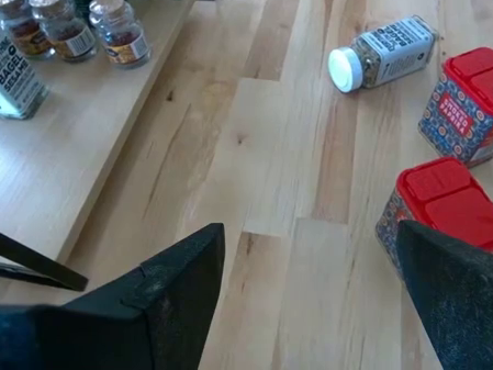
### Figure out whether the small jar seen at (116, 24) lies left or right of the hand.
left

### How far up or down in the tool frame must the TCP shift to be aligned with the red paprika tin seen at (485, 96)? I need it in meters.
up by 0.021

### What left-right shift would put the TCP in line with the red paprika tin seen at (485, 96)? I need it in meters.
right by 0.147

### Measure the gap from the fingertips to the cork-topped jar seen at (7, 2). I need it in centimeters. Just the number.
37.6

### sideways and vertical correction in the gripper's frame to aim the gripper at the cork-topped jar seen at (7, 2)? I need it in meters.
left by 0.256, then up by 0.095

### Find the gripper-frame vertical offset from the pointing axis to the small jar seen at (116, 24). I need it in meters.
up by 0.075

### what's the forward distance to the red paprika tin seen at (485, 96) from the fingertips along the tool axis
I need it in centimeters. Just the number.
17.2

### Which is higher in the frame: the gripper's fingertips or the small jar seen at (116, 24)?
the small jar seen at (116, 24)

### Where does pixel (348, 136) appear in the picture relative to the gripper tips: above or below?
above

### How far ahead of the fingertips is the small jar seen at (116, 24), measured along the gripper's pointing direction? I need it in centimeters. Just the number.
24.2

